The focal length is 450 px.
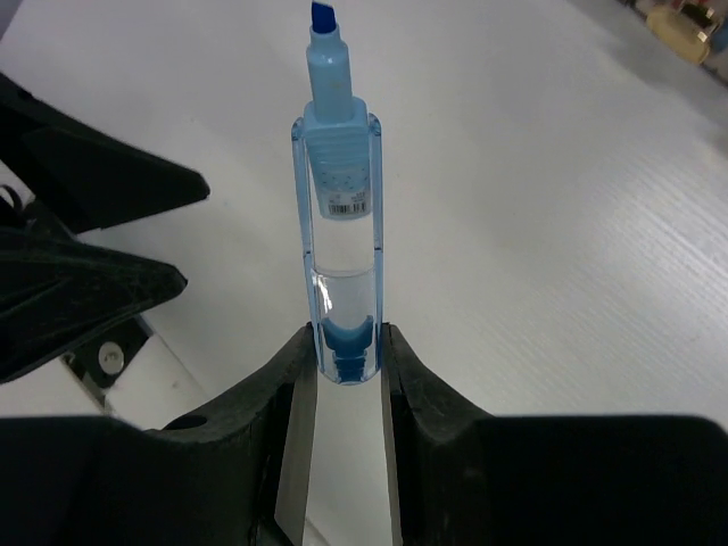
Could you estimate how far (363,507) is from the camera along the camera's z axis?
13.13 inches

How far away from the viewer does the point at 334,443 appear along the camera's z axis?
13.44 inches

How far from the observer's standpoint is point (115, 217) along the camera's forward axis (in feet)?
0.72

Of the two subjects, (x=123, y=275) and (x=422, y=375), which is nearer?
(x=422, y=375)

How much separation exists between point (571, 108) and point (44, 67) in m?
0.50

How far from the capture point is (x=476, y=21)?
0.31 meters

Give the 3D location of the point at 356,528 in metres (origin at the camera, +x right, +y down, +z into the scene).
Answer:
(-0.007, 0.189, 0.335)

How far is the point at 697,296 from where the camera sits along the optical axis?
262 mm

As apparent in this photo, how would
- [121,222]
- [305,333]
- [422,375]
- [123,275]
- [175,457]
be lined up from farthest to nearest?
[121,222] > [123,275] > [305,333] > [422,375] > [175,457]

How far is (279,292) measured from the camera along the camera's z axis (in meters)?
0.36

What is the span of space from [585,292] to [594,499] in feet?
0.92

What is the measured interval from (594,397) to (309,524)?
231 millimetres

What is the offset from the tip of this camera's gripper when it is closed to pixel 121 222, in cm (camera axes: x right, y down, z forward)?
(-11.7, -4.6, 7.3)

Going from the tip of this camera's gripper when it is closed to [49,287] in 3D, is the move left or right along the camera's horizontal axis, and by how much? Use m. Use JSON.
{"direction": "left", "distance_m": 0.106}

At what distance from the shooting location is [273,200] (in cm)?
36.0

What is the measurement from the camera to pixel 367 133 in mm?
128

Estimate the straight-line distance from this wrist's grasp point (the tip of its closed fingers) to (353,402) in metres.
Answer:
0.20

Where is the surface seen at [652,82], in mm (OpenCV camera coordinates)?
(174, -118, 270)

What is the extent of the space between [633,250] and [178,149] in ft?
1.19

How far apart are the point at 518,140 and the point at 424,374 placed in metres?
0.24

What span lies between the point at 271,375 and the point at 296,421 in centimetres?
1.1

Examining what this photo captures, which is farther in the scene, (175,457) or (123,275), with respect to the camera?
(123,275)

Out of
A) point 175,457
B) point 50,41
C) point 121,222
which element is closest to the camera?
point 175,457

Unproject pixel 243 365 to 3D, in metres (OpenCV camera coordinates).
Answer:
(-0.100, 0.073, 0.369)

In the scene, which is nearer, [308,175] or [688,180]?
[308,175]

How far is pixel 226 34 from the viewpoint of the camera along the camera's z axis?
376 millimetres

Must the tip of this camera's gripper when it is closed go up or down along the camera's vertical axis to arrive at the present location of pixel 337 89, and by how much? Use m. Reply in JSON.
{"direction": "up", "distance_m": 0.068}
